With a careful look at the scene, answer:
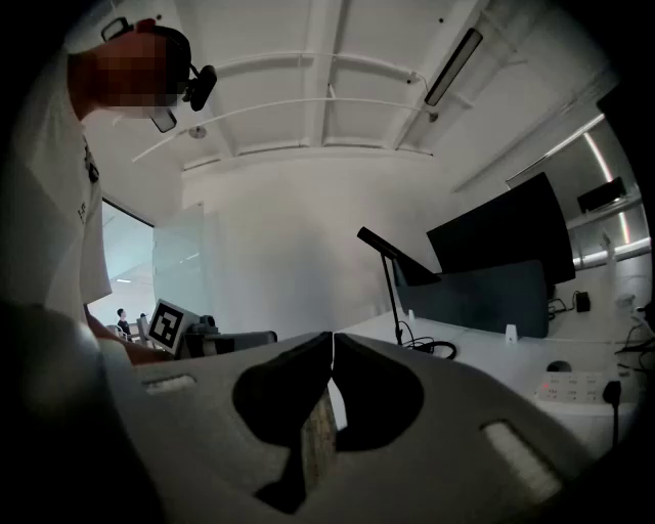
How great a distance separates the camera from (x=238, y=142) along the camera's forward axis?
1.976 metres

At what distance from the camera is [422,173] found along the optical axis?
2514 mm

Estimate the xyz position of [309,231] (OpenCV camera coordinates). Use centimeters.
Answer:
(-24.1, -34.1, 194.4)

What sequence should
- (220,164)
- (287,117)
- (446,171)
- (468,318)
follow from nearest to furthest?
(468,318) → (287,117) → (220,164) → (446,171)

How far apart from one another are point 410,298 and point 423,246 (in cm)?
162.7

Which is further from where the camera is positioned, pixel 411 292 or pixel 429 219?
pixel 429 219

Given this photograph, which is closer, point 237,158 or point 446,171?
point 237,158

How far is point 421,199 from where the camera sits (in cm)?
232.4

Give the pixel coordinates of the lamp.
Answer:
(393, 297)

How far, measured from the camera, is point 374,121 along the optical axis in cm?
208.6

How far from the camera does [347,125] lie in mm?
2122

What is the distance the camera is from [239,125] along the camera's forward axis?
1.689 m

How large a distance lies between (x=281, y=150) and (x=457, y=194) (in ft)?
11.538

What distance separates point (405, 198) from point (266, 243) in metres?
2.228

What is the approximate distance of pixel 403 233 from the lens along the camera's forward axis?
2.103m

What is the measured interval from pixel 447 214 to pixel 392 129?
1.853 meters

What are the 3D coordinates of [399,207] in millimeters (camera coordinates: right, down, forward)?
(1106, -797, 2213)

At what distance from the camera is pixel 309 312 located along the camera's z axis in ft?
5.618
